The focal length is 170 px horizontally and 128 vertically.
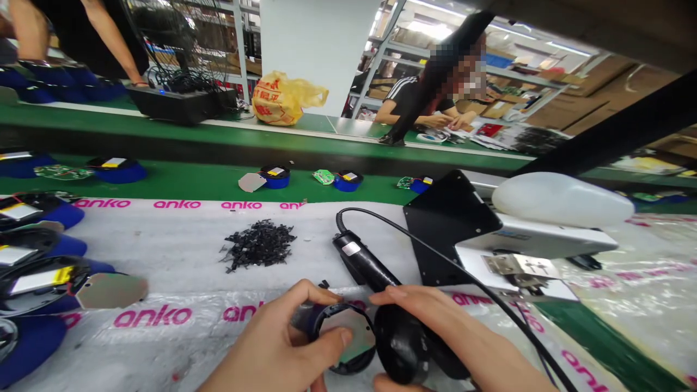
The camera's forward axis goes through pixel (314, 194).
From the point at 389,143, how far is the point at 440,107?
64.5cm

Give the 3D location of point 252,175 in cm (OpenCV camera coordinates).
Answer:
(-11.6, -4.7, 31.8)

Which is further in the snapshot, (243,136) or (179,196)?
(243,136)

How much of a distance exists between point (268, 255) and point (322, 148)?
1.541ft

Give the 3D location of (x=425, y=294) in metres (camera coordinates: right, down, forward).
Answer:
(0.099, 0.119, 0.152)

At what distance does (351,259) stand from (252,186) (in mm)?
237

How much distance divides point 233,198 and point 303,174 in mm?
165

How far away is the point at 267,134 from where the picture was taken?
54.4cm

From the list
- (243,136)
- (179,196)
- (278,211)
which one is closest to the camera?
(278,211)

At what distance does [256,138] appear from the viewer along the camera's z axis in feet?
1.769

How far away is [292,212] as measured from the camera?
299 millimetres

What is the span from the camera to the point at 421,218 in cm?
29.8

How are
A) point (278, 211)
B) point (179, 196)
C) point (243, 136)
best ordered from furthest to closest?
point (243, 136) → point (179, 196) → point (278, 211)

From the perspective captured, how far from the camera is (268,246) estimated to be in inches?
9.19

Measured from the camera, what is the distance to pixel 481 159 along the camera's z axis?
78.4cm

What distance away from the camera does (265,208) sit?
29.6cm

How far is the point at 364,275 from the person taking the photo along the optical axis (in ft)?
0.705

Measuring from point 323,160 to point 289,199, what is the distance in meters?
0.280

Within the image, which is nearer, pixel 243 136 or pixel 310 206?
pixel 310 206

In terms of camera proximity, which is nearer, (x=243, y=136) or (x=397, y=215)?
(x=397, y=215)

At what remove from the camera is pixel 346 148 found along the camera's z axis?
0.586 m

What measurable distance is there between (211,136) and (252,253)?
501 millimetres

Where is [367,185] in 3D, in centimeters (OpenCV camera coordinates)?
(13.0, -3.0, 41.4)
